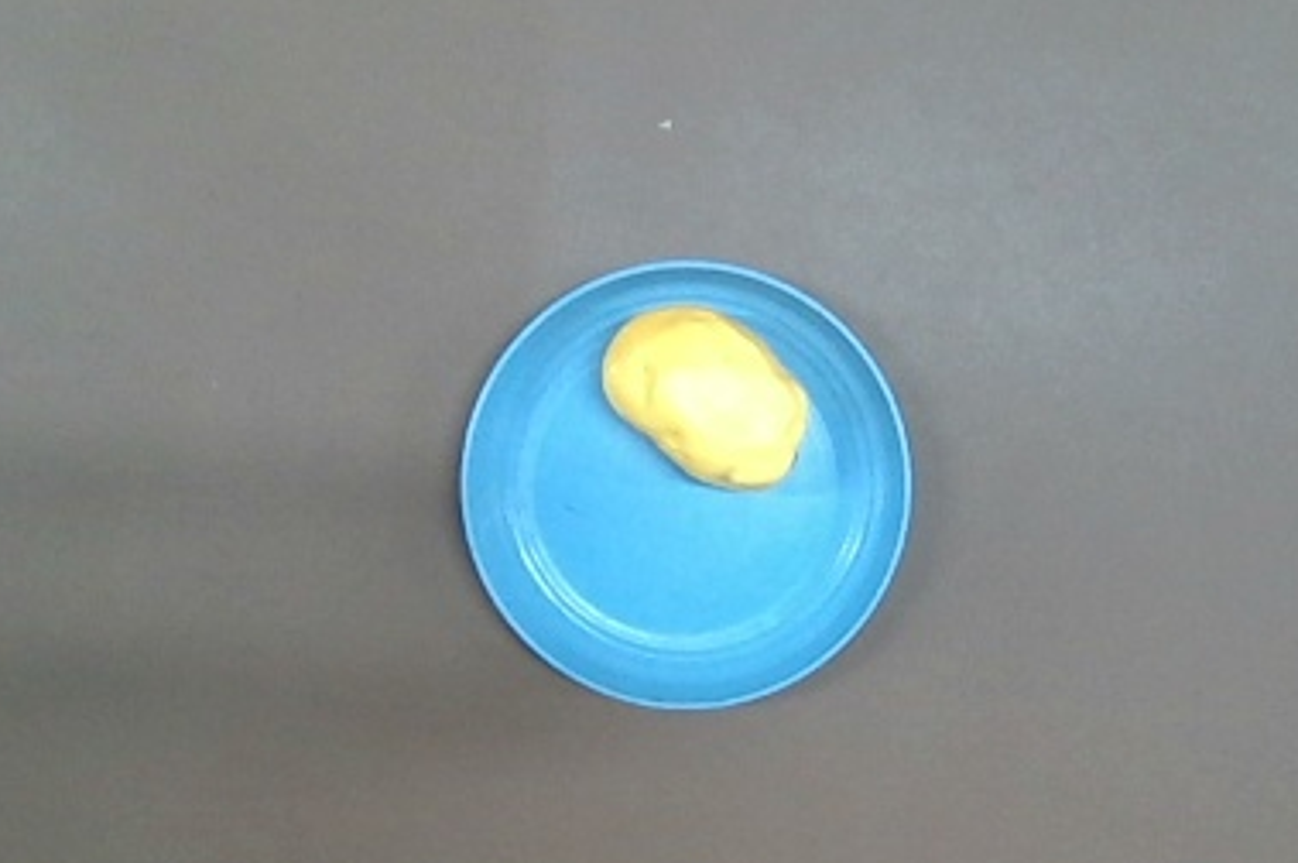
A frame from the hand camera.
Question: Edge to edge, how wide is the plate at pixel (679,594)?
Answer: The plate at pixel (679,594): about 19.6 centimetres.

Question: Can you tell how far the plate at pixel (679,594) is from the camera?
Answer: The depth is 60.5 centimetres.

